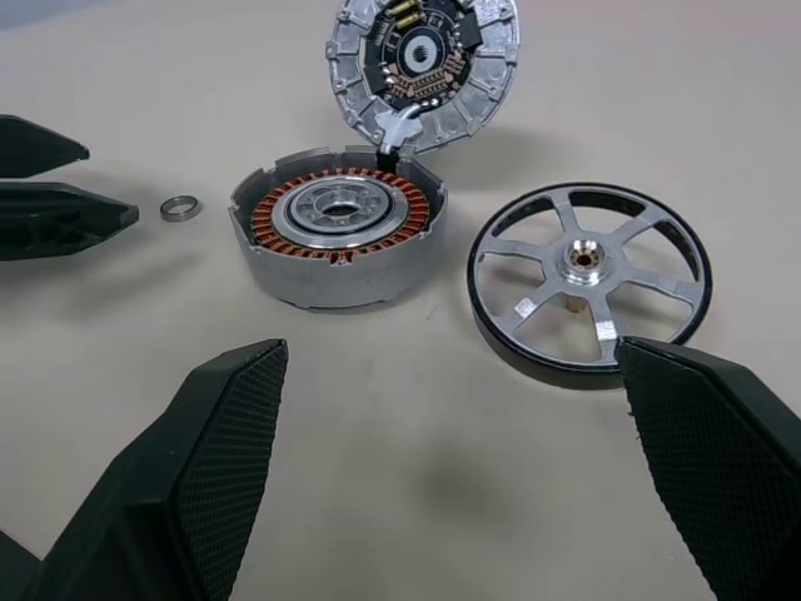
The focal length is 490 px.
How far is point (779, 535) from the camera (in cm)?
6.1
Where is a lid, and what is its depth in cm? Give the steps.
Location: (423, 69)
Edges: (331, 78), (513, 78)
Apparent span = 513 - 331 = 182 px
Physical span ≈ 8.9 cm
Depth = focal length * physical span / apparent span = 490 * 8.9 / 182 = 24.0 cm
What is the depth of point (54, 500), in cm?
14.5
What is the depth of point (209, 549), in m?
0.065
